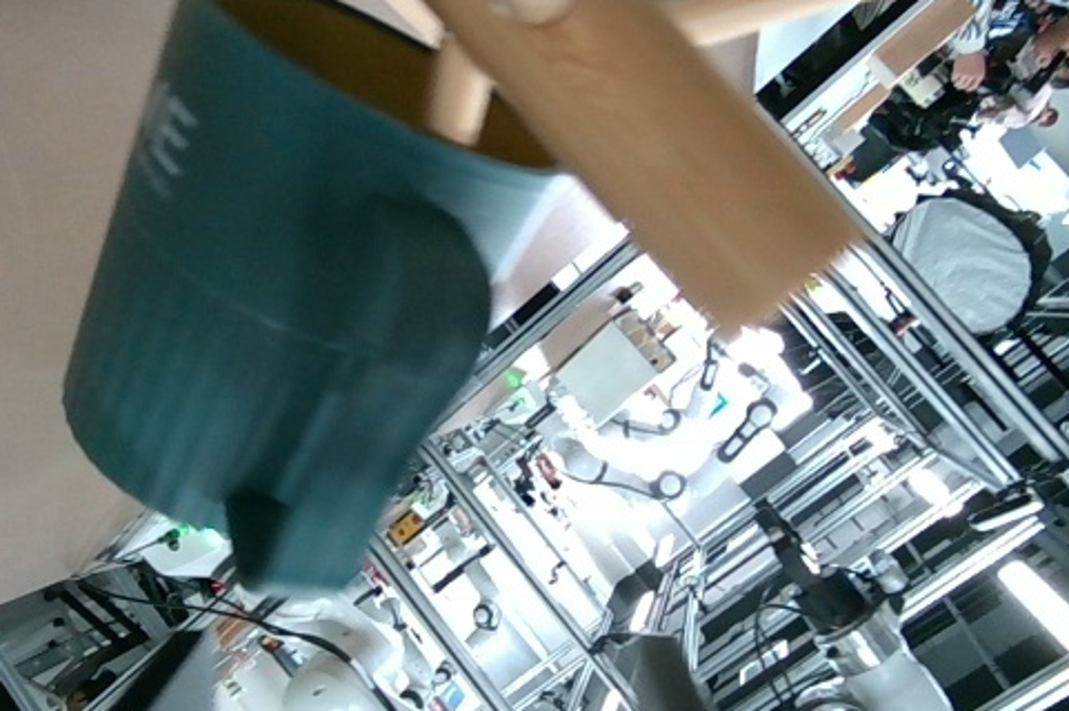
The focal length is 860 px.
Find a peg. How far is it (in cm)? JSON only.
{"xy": [463, 89], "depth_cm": 14.5}
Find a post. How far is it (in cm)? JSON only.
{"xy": [572, 45], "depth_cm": 11.8}
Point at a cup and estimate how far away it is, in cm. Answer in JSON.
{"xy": [261, 269], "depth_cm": 14.8}
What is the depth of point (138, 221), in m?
0.16
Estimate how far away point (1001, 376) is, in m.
1.52
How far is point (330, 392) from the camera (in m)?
0.15
